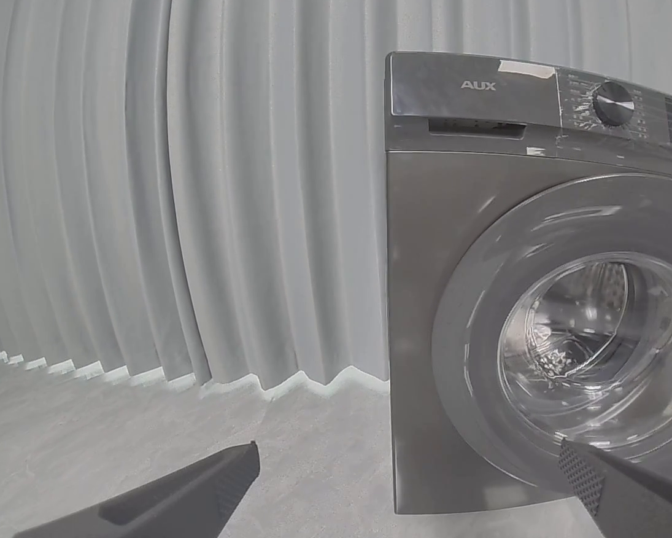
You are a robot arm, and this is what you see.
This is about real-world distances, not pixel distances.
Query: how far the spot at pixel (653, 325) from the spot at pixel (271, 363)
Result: 107.3 centimetres.
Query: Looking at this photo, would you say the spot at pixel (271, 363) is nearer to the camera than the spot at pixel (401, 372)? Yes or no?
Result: No.
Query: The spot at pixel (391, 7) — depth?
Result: 75.7 centimetres.
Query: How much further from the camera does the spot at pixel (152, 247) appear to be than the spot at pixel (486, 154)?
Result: 68.2 centimetres.
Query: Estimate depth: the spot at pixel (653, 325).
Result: 37.1 centimetres.
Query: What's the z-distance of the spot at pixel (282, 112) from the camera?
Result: 87.2 centimetres.
